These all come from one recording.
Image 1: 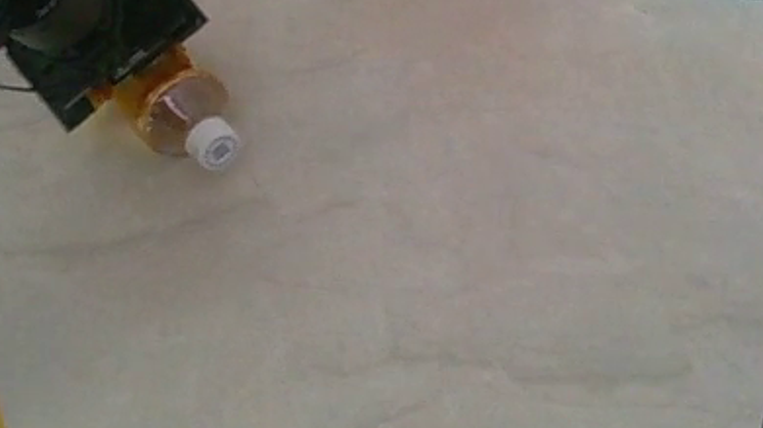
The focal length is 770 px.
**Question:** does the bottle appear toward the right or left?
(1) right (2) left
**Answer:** (2) left

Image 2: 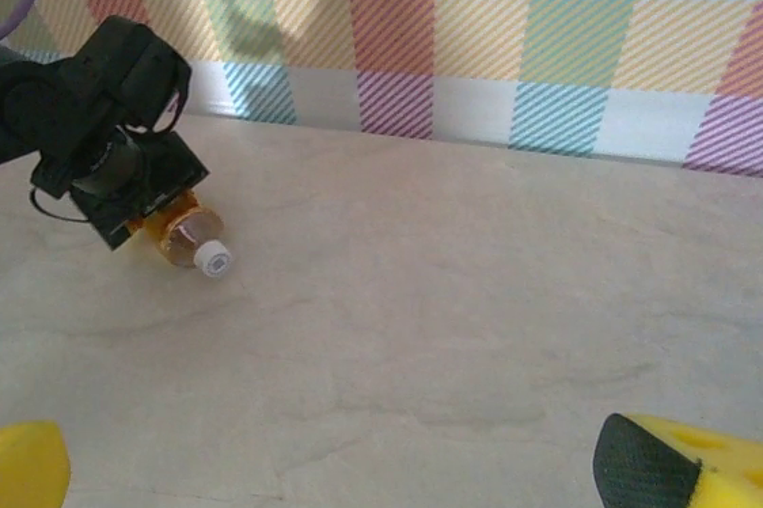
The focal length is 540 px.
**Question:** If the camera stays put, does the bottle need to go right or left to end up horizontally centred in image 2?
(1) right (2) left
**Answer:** (1) right

